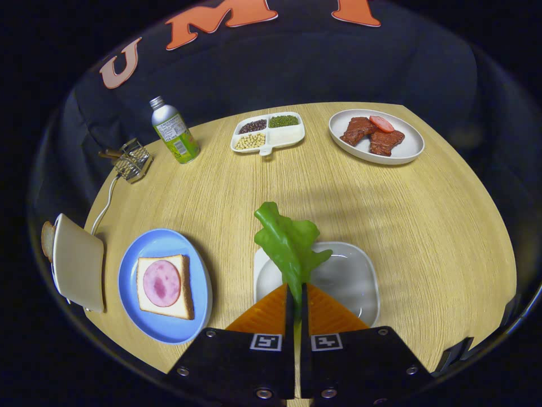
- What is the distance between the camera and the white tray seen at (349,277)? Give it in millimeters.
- That's 180 mm.
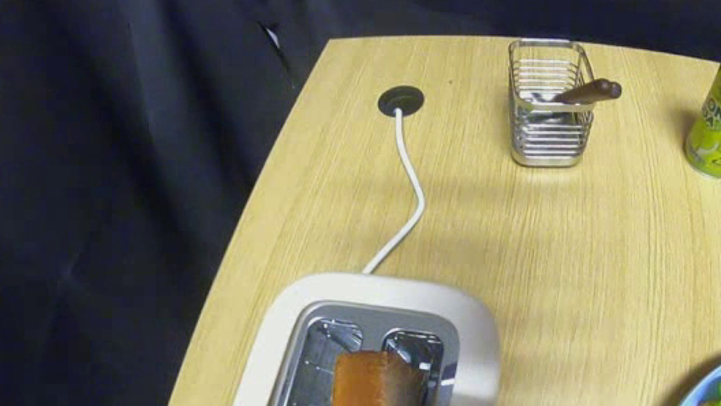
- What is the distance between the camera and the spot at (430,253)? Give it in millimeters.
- That's 396 mm.
